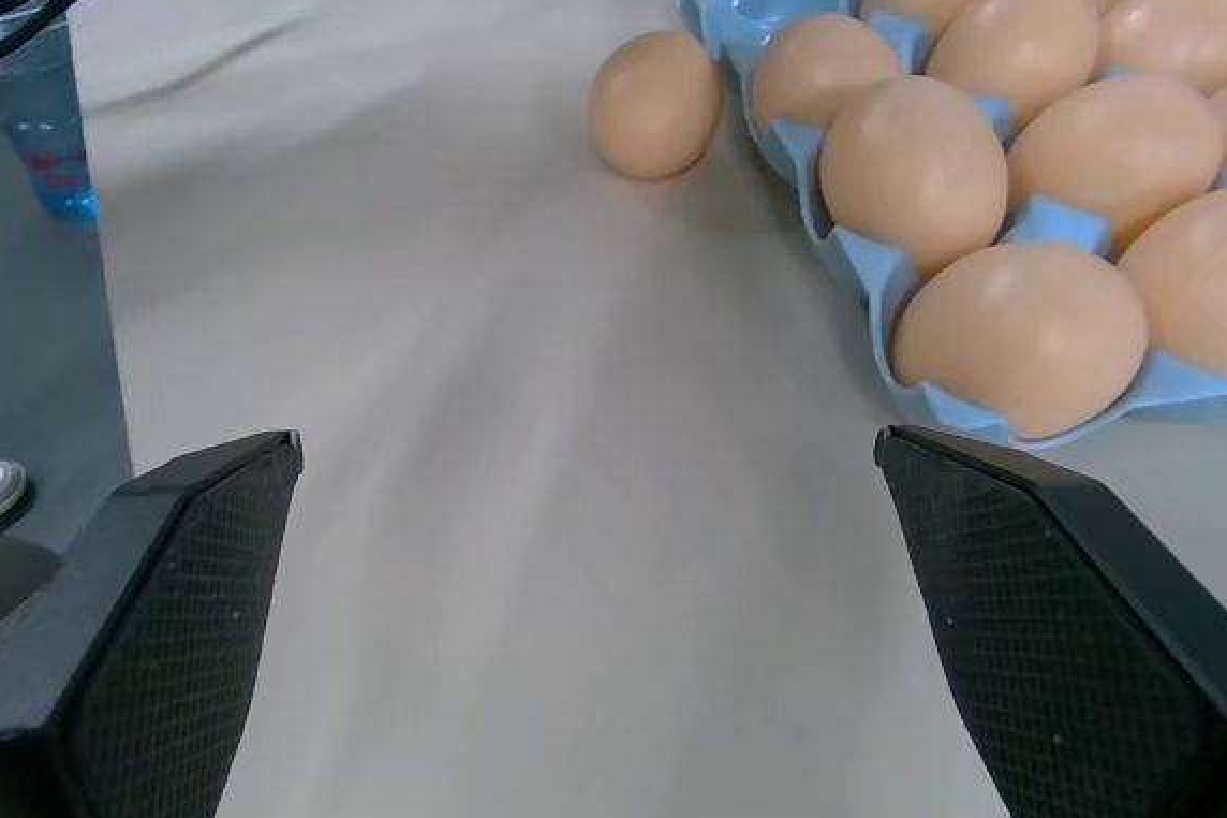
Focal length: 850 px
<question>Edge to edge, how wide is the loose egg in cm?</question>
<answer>Approximately 3.9 cm</answer>
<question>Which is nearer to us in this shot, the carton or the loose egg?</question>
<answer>The carton</answer>
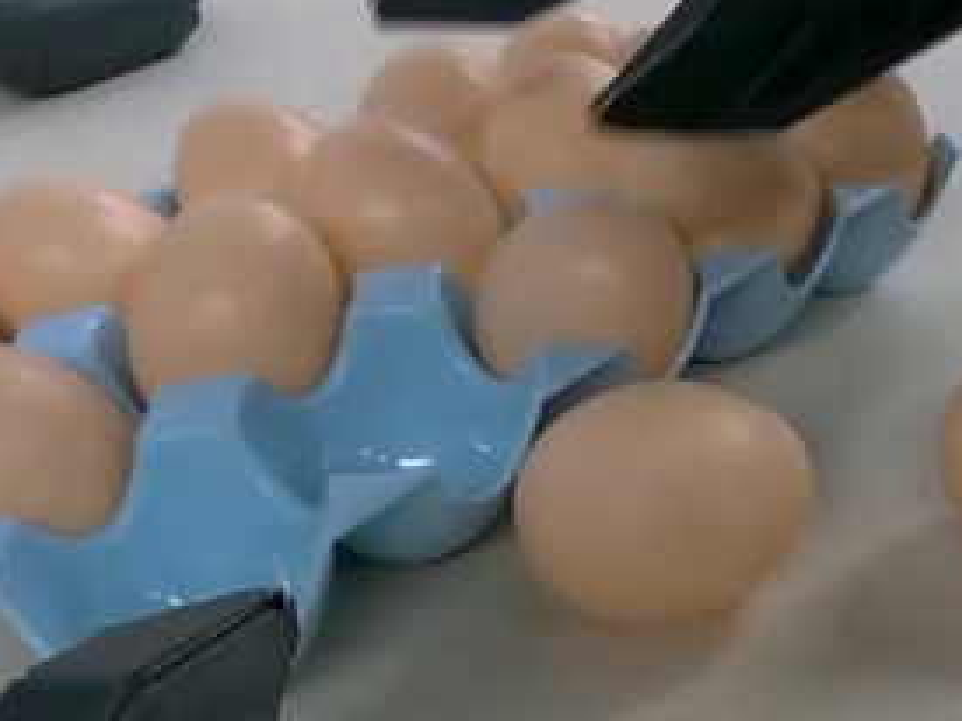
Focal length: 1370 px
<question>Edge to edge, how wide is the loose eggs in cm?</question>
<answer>Approximately 4.8 cm</answer>
